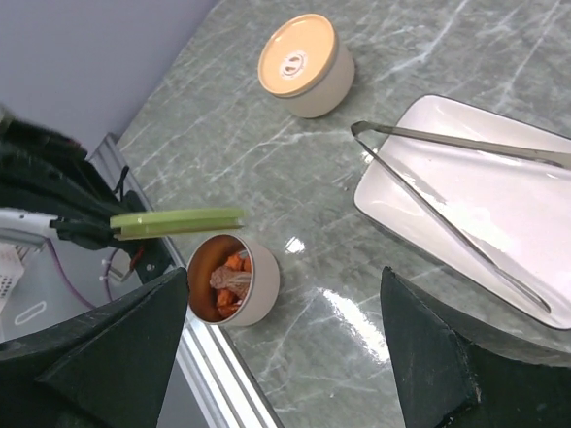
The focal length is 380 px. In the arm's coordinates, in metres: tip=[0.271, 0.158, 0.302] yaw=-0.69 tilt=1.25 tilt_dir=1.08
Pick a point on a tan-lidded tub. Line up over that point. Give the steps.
Tan-lidded tub: at (306, 68)
Going straight down, the gripper lands at: (444, 325)
Error right in the picture ~ -0.114 m
Error up in the picture ~ 0.314 m
Picture right, in the arm's axes = (cos(yaw), sin(yaw)) = (cos(-0.69), sin(-0.69)) = (0.771, -0.637)
Picture up, in the arm's axes = (-sin(yaw), cos(yaw)) = (0.637, 0.771)
Move = error right * picture right + error up * picture up = -0.114 * (0.771, -0.637) + 0.314 * (0.637, 0.771) = (0.112, 0.315) m
Target = tip + move = (0.271, 0.158) + (0.112, 0.315) = (0.383, 0.473) m
Length of the move = sqrt(0.112**2 + 0.315**2) = 0.334 m
Lined up before moving (within 0.02 m)? 0.334 >= 0.02, so no
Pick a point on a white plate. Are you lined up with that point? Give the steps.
White plate: at (528, 213)
Going straight down, the gripper lands at: (444, 325)
Error right in the picture ~ 0.091 m
Error up in the picture ~ 0.097 m
Picture right, in the arm's axes = (cos(yaw), sin(yaw)) = (cos(-0.69), sin(-0.69)) = (0.771, -0.637)
Picture up, in the arm's axes = (-sin(yaw), cos(yaw)) = (0.637, 0.771)
Move = error right * picture right + error up * picture up = 0.091 * (0.771, -0.637) + 0.097 * (0.637, 0.771) = (0.132, 0.017) m
Target = tip + move = (0.271, 0.158) + (0.132, 0.017) = (0.403, 0.175) m
Length of the move = sqrt(0.132**2 + 0.017**2) = 0.133 m
Lined up (within 0.02 m)? 0.133 >= 0.02, so no
